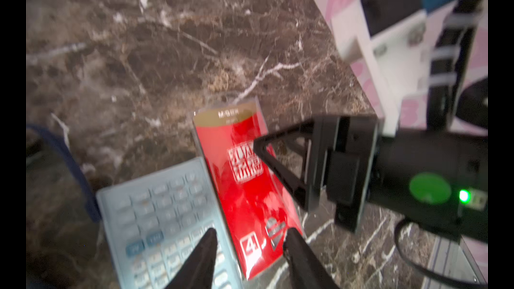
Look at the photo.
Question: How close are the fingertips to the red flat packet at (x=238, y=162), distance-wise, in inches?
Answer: around 3.5 inches

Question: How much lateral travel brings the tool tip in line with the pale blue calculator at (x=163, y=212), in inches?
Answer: left: 2.8 inches

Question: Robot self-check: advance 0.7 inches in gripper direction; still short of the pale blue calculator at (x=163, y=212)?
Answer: yes

